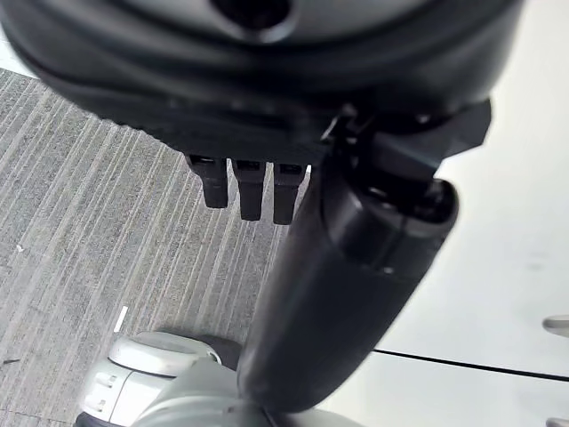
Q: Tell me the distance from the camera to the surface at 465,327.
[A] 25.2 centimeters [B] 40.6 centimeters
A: A
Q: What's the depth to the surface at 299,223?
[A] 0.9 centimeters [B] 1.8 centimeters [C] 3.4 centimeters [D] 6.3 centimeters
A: D
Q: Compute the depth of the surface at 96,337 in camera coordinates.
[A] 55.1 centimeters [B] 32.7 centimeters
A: A
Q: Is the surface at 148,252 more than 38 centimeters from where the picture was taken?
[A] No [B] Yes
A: B
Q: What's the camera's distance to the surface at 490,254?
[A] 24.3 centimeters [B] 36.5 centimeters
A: A
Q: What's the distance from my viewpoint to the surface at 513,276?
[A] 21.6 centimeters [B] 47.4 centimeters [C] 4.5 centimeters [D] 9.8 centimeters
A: A
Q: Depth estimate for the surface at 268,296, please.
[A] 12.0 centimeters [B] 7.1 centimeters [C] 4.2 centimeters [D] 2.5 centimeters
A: B
